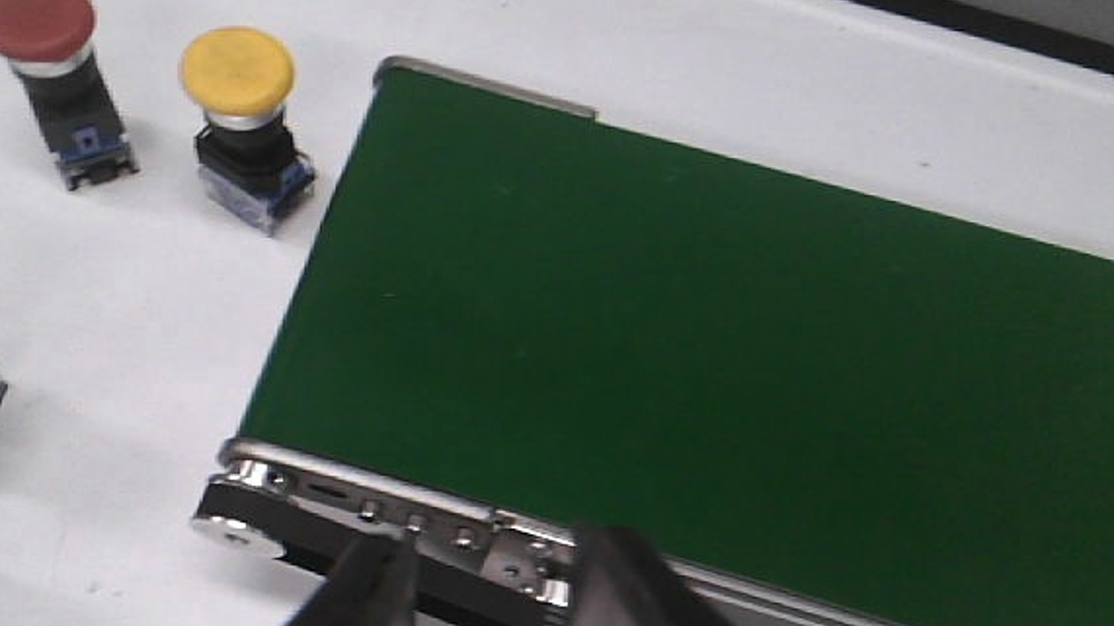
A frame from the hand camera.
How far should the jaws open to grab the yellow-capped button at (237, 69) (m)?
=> 0.036 meters
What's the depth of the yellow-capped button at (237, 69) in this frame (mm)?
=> 324 millimeters
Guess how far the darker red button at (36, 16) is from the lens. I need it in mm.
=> 326 millimeters
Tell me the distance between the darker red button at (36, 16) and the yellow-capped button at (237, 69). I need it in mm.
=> 70 millimeters
